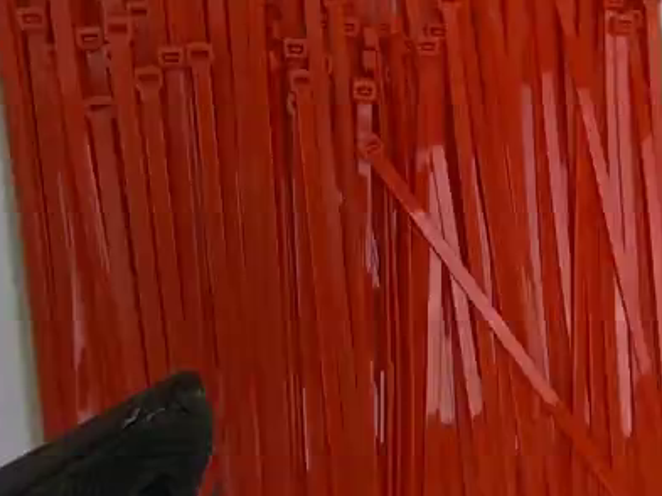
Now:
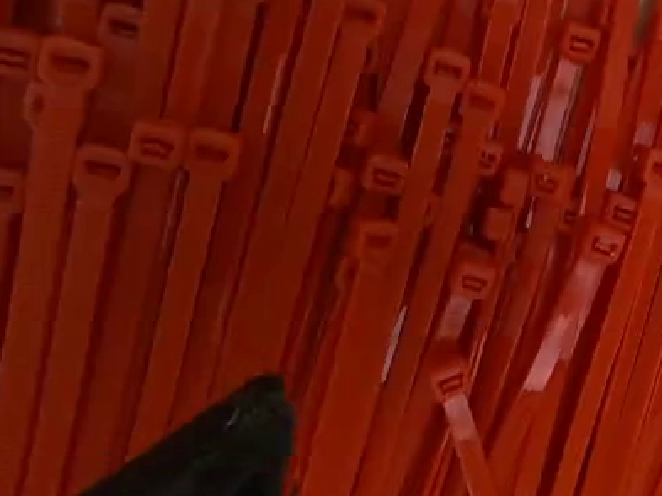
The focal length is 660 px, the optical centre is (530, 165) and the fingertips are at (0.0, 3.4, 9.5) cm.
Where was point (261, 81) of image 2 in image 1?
[214, 14]
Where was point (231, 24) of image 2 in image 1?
out of view
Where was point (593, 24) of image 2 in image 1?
out of view
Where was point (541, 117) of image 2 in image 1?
[375, 1]
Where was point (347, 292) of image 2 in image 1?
[296, 114]
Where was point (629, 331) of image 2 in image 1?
[471, 97]
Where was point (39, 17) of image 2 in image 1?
[97, 19]
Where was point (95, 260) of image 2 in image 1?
[158, 125]
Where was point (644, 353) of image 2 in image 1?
[489, 108]
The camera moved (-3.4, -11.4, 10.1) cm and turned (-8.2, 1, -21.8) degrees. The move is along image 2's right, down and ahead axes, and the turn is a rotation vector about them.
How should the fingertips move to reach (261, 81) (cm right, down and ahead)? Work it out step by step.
Match in image 1: (214, 14)
Lens distortion: small
Without the rotation = (214, 14) rotated by (8.2, -1, 21.8) degrees = (284, -208)
Parallax in y = -208 - 81 = -289 px
Pixels from centre = -208 - 165 = -373 px
Depth = (focal length * move down - pixels from centre * move ahead) / parallax = (660 * (-11.4) - (-373) * 10.1) / (-289) = (-7524 - (-3767.3)) / (-289) = -3756.7 / (-289) = 13.0 cm
Right of the camera = (x - centre x) * depth / focal length = (261 - 530) * 13.0 / 660 = -5.3 cm
Down from the camera = (y - centre y) * depth / focal length = (81 - 165) * 13.0 / 660 = -1.7 cm
Offset = (right, down, depth) - fingertips = (-5.3, -1.7, 13.0) - (0.0, 3.4, 9.5) = (-5.3, -5.1, 3.5) cm
Between the fingers? no
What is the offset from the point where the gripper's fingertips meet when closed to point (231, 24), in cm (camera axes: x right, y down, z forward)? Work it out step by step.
Match in image 1: out of view, so can't triangulate
Depth by eye ~ 12.5 cm
Right of the camera = (x - centre x) * depth / focal length = (231 - 530) * 12.5 / 660 = -5.7 cm
Down from the camera = (y - centre y) * depth / focal length = (24 - 165) * 12.5 / 660 = -2.7 cm
Offset = (right, down, depth) - fingertips = (-5.7, -2.7, 12.5) - (0.0, 3.4, 9.5) = (-5.7, -6.1, 3.0) cm
Between the fingers? no
